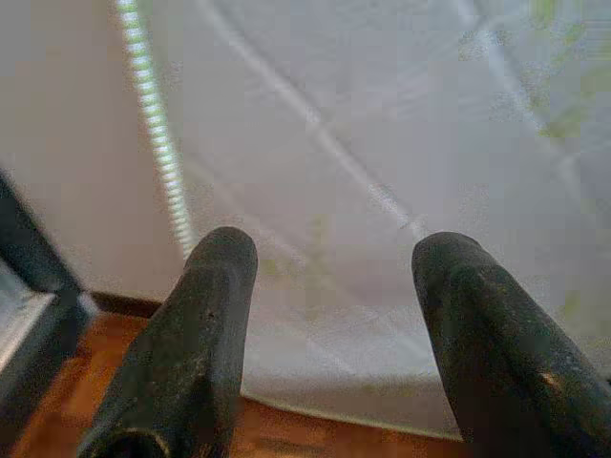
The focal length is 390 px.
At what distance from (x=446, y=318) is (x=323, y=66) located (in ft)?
0.57

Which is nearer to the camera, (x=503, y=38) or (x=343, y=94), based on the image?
(x=503, y=38)

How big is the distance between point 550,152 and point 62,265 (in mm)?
794

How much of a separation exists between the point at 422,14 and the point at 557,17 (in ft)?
0.20

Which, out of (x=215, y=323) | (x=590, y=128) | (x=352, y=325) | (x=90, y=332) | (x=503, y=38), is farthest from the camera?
(x=90, y=332)

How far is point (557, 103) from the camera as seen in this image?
0.687 feet

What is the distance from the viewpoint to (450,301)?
8.0 centimetres

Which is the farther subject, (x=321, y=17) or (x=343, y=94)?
(x=343, y=94)

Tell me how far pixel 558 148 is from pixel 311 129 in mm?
149

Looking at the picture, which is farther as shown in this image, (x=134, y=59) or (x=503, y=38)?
(x=134, y=59)

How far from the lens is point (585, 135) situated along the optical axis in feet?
0.73

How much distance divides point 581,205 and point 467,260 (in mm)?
236

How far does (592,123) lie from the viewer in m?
0.22

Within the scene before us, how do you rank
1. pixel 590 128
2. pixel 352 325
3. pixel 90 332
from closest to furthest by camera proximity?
1. pixel 590 128
2. pixel 352 325
3. pixel 90 332

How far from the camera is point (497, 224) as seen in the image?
0.28 metres

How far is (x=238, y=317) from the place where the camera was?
0.08 metres

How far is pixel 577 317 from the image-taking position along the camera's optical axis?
35.6cm

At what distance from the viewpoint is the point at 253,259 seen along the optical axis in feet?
0.33

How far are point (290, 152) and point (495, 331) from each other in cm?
21.7

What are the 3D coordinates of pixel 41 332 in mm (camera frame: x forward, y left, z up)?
(709, 483, -187)

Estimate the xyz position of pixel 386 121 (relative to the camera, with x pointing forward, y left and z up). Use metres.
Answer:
(0.236, -0.048, 0.065)

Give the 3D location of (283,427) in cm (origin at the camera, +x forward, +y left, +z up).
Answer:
(65.9, 4.0, -33.5)

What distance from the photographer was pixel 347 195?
286 millimetres
